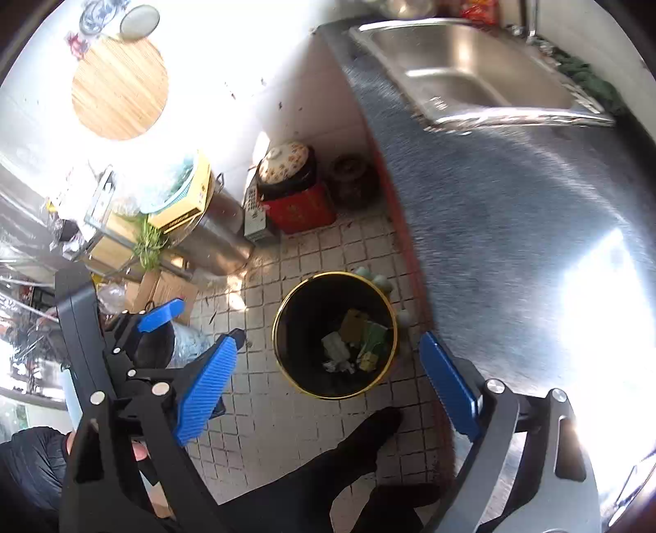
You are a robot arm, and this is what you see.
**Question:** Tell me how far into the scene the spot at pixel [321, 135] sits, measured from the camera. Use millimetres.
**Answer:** 976 millimetres.

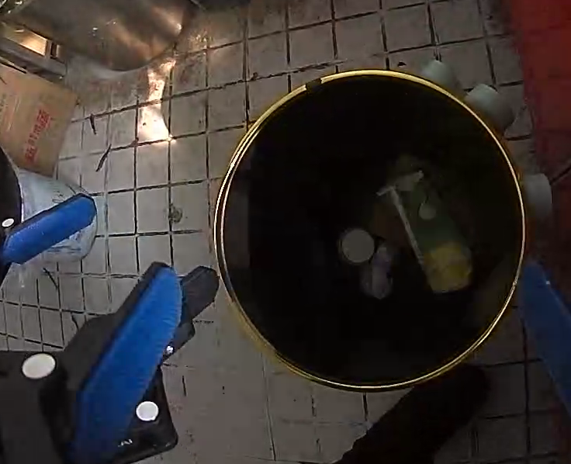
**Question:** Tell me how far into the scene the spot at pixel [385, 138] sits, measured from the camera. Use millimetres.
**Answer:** 501 millimetres.

